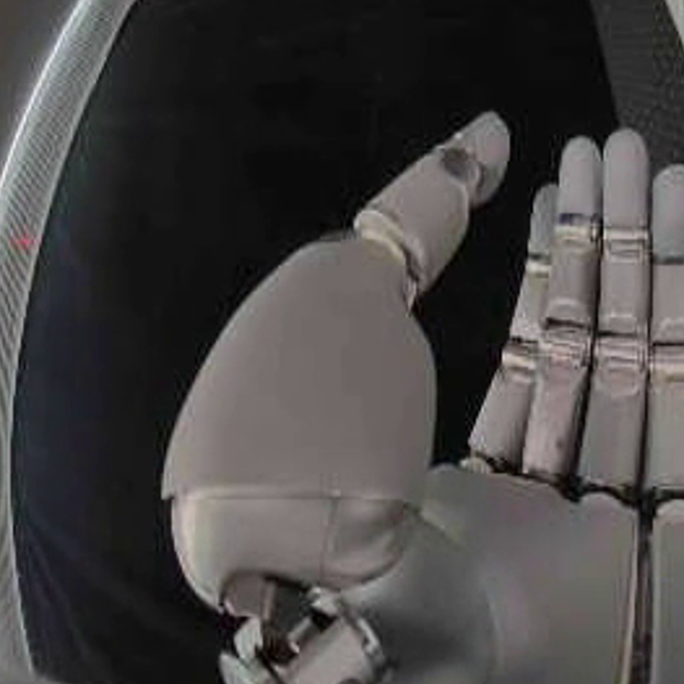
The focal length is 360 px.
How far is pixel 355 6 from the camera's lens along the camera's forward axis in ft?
2.883

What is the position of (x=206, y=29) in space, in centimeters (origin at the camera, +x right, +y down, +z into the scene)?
(-58.0, -88.5, 111.1)

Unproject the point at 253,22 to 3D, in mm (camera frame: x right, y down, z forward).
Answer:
(-365, -840, 1022)

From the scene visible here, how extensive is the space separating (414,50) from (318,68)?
27.2 cm

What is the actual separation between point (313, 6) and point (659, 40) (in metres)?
1.091

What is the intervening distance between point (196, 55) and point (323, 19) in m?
0.509

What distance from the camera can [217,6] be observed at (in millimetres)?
1130

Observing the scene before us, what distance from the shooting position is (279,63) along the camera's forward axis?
92.5cm

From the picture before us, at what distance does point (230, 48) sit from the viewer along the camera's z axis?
1029 millimetres

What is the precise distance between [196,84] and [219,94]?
0.490ft

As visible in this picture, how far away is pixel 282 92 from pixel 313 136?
19.4cm

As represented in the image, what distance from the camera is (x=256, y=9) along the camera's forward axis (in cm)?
103.7

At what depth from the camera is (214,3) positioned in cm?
114.2

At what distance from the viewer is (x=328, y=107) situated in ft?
2.697

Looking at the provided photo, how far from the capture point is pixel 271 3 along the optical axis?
1.014 m

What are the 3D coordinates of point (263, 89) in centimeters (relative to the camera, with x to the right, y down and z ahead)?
(-25.5, -55.5, 91.7)

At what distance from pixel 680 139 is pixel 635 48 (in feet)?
0.369

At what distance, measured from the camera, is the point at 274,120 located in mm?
869
